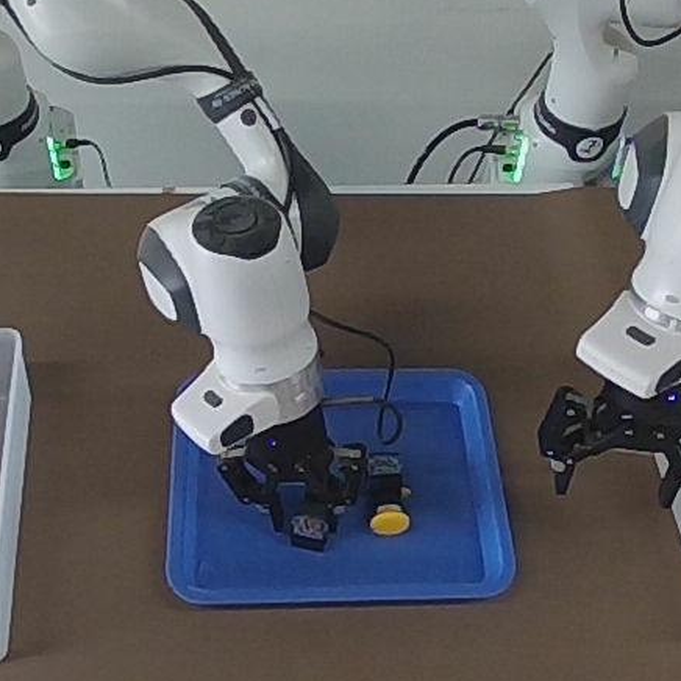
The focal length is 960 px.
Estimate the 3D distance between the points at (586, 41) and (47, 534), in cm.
86.7
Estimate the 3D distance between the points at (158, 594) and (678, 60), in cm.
151.8
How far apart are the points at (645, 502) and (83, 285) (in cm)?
68.0
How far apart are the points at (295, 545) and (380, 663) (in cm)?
13.9
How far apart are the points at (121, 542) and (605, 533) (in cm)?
48.6
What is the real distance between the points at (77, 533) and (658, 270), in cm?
59.7
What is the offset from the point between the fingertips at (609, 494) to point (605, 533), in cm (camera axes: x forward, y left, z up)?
12.2, -3.5, -5.4
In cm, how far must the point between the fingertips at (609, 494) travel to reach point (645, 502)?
16.8
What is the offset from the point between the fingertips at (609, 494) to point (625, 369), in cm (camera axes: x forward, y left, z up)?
-16.9, 4.4, 10.9
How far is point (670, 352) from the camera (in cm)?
67.8
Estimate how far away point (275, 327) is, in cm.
73.7
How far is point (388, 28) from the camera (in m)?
1.774
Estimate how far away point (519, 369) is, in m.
1.092
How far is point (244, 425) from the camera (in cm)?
78.1
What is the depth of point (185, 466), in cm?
97.8
